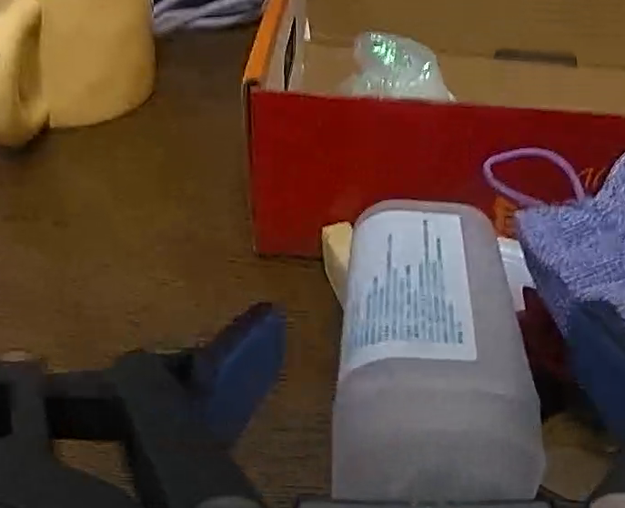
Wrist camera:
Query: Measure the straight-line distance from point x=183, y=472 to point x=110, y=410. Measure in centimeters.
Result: 2.5 centimetres.
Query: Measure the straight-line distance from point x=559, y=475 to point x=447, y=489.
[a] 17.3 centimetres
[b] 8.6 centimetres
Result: [b] 8.6 centimetres
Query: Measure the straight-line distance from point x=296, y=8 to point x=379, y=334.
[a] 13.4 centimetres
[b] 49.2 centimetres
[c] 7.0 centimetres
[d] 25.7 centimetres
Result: [d] 25.7 centimetres
